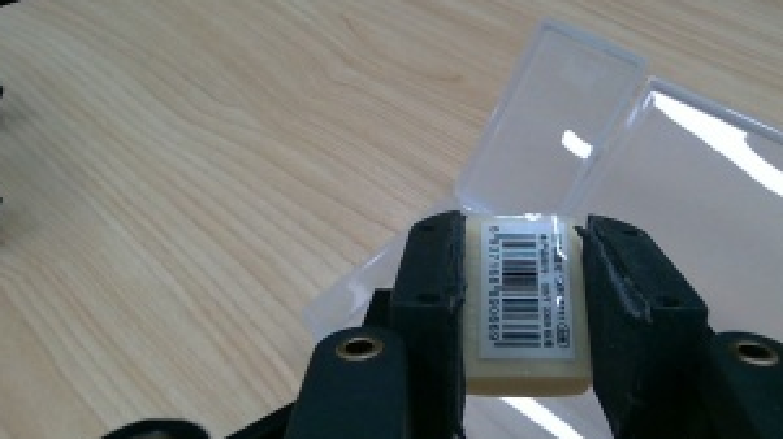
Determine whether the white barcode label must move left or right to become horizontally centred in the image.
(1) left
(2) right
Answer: 1
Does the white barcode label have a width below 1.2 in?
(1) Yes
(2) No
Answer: 1
